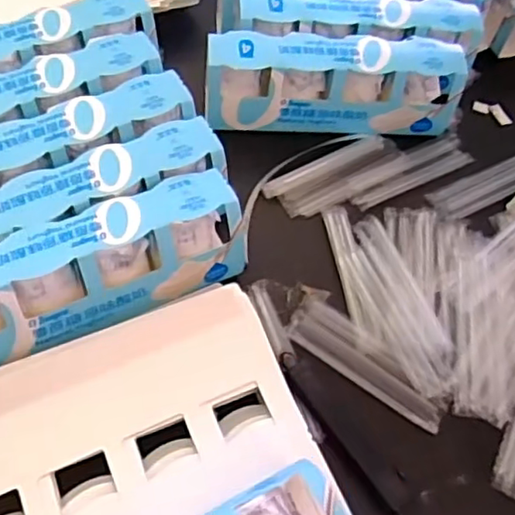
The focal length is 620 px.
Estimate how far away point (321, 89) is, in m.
0.648
